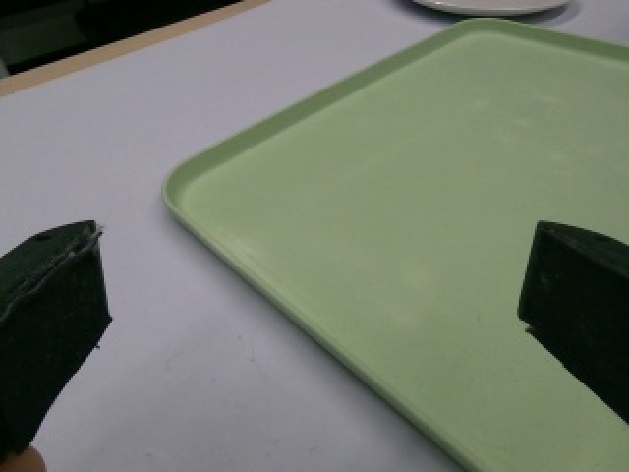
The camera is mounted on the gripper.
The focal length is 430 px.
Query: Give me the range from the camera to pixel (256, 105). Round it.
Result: 13 inches.
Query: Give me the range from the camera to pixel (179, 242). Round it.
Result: 9 inches.
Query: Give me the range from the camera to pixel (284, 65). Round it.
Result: 15 inches.
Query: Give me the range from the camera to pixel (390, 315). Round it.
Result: 8 inches.
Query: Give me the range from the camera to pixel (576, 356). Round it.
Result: 3 inches.
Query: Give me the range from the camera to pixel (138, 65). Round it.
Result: 16 inches.
